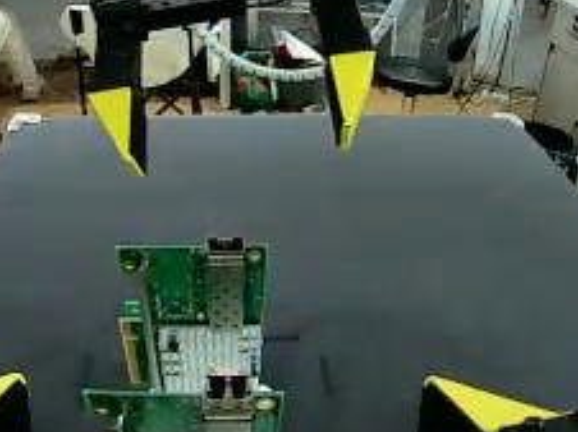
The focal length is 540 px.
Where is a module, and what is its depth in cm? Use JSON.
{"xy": [193, 331], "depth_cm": 24.8}
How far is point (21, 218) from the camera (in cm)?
50.3
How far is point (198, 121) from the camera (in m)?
0.68
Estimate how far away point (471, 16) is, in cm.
236.9
